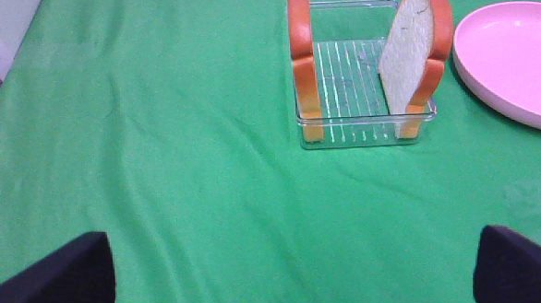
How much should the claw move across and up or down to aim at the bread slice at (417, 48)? 0.118m right, 0.003m up
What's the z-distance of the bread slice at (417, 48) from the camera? about 0.419m
